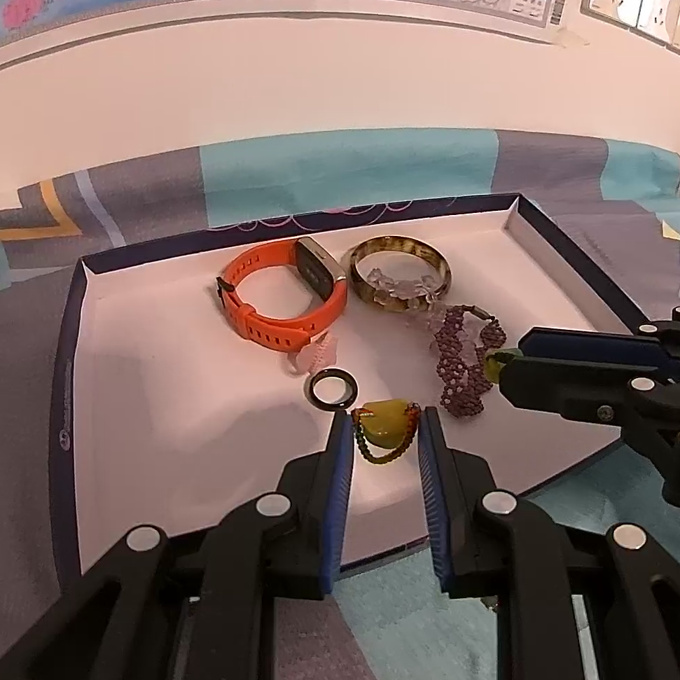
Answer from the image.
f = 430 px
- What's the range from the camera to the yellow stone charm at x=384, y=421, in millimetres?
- Around 123 millimetres.
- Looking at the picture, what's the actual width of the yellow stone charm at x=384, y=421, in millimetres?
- Around 14 millimetres.
